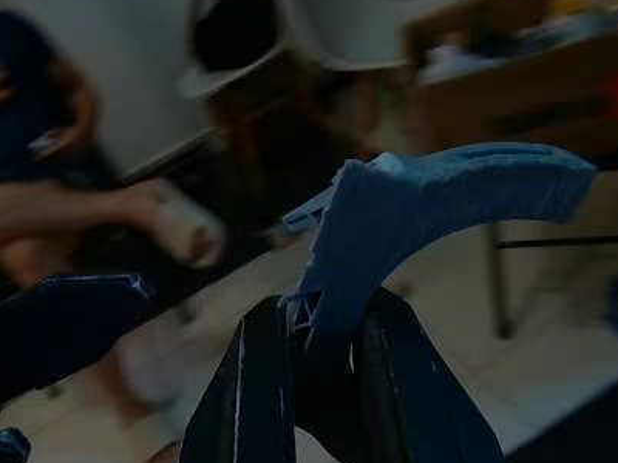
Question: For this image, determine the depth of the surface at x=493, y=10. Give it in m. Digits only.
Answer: 1.00

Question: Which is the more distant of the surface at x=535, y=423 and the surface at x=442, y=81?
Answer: surface at x=535, y=423

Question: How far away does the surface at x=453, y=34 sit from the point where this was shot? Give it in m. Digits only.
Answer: 1.02

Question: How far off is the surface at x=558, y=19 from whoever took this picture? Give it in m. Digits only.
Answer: 0.87

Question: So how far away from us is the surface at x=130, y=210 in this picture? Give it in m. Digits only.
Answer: 1.16

